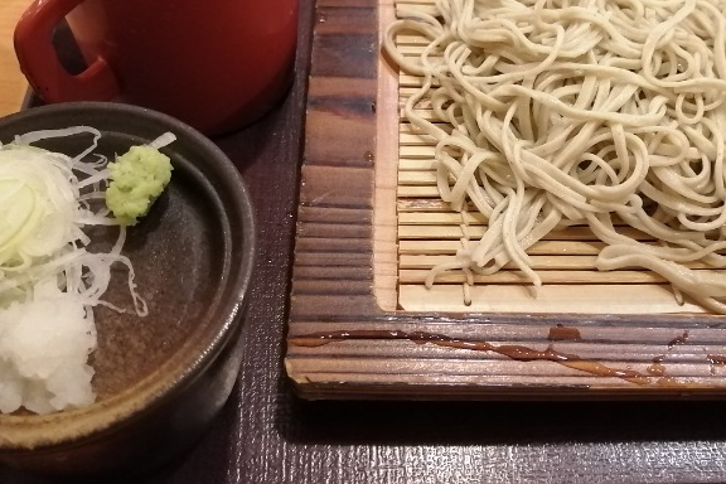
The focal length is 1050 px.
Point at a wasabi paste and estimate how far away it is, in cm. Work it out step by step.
Pixel: (136, 182)
Edges: (116, 219), (155, 146)
Span in pixels = sqrt((155 - 116)**2 + (219 - 146)**2) = 83 px
Physical span ~ 2.8 cm
Distance = focal length * physical span / span in pixels = 1050 * 2.8 / 83 = 35.4 cm
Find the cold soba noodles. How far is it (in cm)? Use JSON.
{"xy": [629, 110], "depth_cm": 45.8}
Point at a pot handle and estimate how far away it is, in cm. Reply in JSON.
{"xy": [47, 56], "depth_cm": 38.4}
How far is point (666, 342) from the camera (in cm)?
38.2
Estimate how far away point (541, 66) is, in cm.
46.2
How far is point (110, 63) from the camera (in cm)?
41.3
